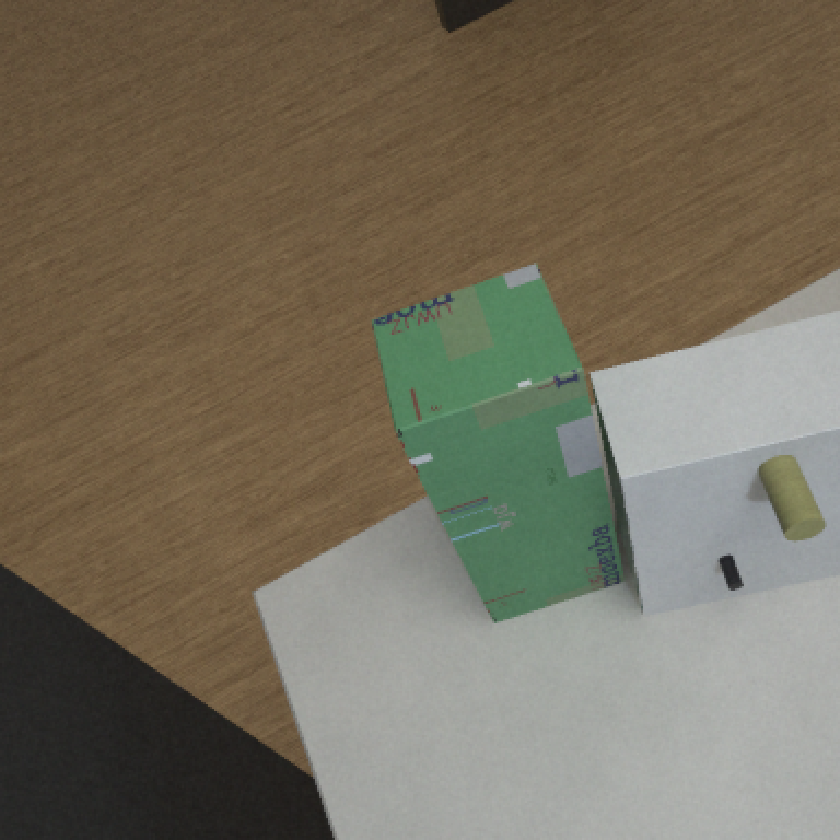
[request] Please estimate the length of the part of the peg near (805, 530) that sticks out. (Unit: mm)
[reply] 28 millimeters
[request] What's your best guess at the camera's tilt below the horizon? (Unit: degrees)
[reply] 49°
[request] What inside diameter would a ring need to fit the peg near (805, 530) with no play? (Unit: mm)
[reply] 14 millimeters
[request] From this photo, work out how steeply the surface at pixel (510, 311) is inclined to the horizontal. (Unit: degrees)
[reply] 0°
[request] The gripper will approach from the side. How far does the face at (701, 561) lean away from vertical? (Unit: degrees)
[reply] 0°
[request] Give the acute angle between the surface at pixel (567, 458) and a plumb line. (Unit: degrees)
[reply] 0°
